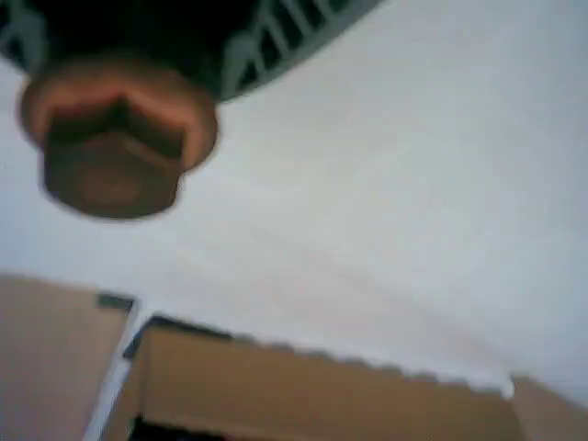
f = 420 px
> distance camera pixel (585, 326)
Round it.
0.25m
